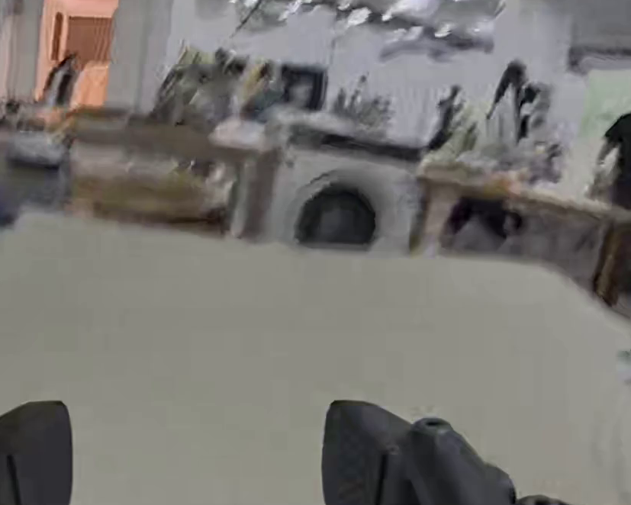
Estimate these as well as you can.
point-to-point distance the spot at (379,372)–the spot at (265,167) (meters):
1.17
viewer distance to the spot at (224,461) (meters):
0.47
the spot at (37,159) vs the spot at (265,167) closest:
spot at (265,167)
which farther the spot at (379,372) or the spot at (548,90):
spot at (548,90)
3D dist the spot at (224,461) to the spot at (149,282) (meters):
0.44
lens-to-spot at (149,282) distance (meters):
0.81
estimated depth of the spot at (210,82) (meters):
1.66
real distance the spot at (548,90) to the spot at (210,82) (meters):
6.65
